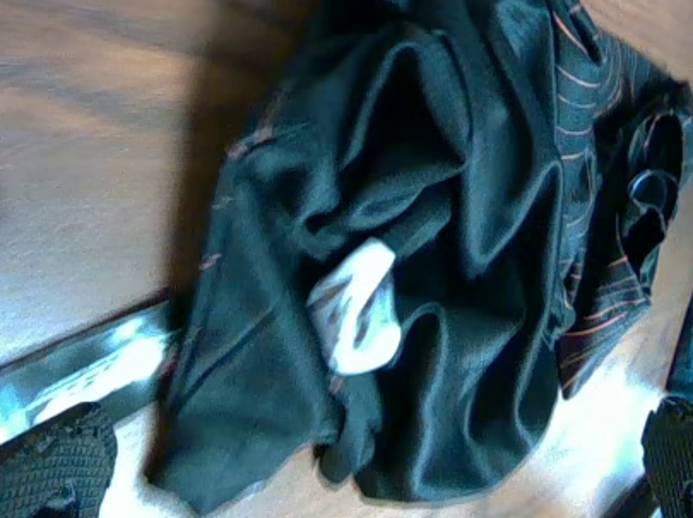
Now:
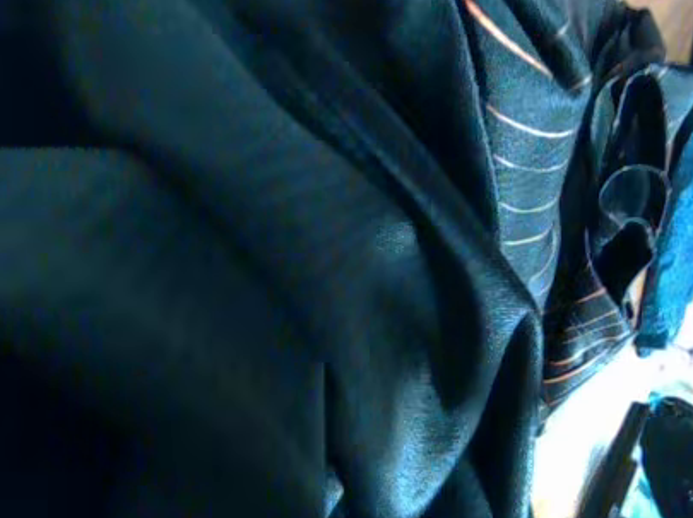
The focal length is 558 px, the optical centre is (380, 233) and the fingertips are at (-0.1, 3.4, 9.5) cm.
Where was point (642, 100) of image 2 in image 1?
[667, 132]
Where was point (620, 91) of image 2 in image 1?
[651, 123]
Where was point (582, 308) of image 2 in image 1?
[610, 272]
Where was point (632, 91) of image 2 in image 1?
[659, 124]
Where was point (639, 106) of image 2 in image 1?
[666, 138]
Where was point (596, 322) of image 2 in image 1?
[619, 284]
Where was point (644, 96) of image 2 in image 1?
[668, 129]
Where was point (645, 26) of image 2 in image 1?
[683, 94]
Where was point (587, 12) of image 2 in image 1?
[635, 75]
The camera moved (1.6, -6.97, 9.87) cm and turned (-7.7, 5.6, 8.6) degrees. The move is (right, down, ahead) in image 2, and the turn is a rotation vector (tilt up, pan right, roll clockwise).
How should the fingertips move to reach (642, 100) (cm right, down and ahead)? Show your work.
In image 1: (667, 132)
Lens distortion: small
Corrected for the turn = (667, 132) rotated by (7.7, -5.6, -8.6) degrees = (587, 20)
Parallax in y = 20 - 100 = -80 px
Pixels from centre = 20 - 233 = -213 px
Depth = (focal length * move down - pixels from centre * move ahead) / parallax = (558 * (-6.97) - (-213) * 9.87) / (-80) = (-3889.26 - (-2102.31)) / (-80) = -1786.95 / (-80) = 22.3 cm
Right of the camera = (x - centre x) * depth / focal length = (642 - 380) * 22.3 / 558 = 10.5 cm
Down from the camera = (y - centre y) * depth / focal length = (100 - 233) * 22.3 / 558 = -5.3 cm
From the fingertips = (right, down, depth) - fingertips = (10.5, -5.3, 22.3) - (-0.1, 3.4, 9.5) = (10.6, -8.7, 12.8) cm
Would closing now pinch that exact spot? no
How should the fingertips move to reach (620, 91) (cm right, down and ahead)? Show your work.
In image 1: (651, 123)
Lens distortion: small
Corrected for the turn = (651, 123) rotated by (7.7, -5.6, -8.6) degrees = (571, 13)
Parallax in y = 13 - 91 = -78 px
Pixels from centre = 13 - 233 = -220 px
Depth = (focal length * move down - pixels from centre * move ahead) / parallax = (558 * (-6.97) - (-220) * 9.87) / (-78) = (-3889.26 - (-2171.4)) / (-78) = -1717.86 / (-78) = 22.0 cm
Right of the camera = (x - centre x) * depth / focal length = (620 - 380) * 22.0 / 558 = 9.5 cm
Down from the camera = (y - centre y) * depth / focal length = (91 - 233) * 22.0 / 558 = -5.6 cm
From the fingertips = (right, down, depth) - fingertips = (9.5, -5.6, 22.0) - (-0.1, 3.4, 9.5) = (9.6, -9.0, 12.5) cm
Would closing now pinch that exact spot? no
